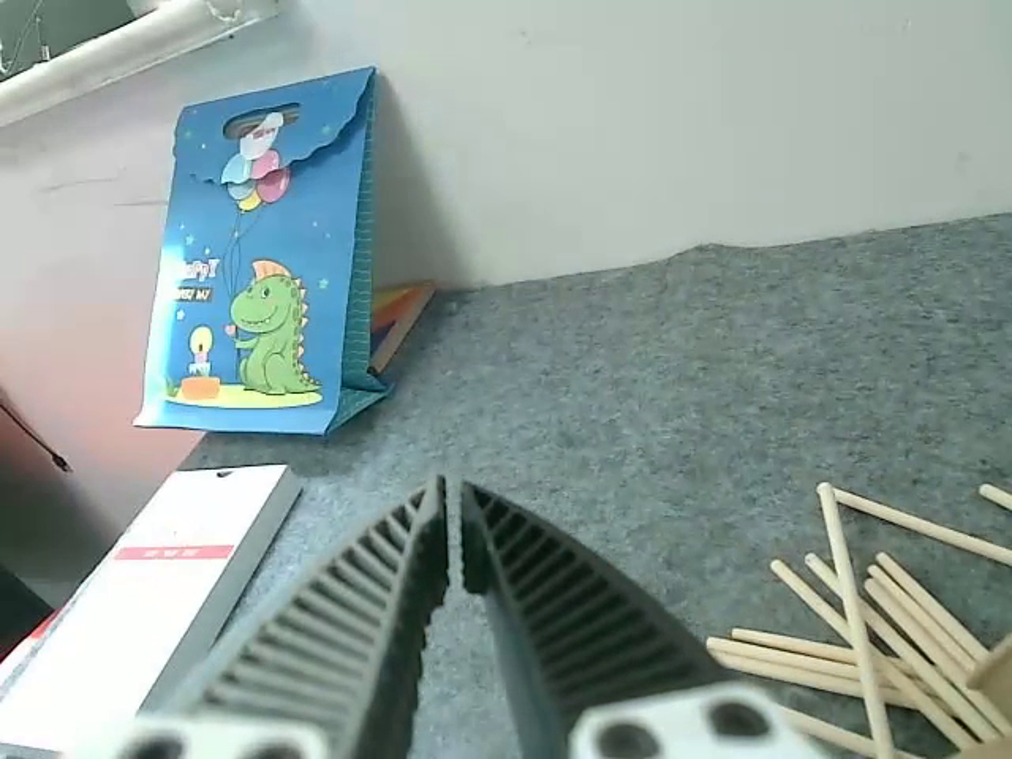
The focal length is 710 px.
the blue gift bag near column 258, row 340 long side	26 centimetres
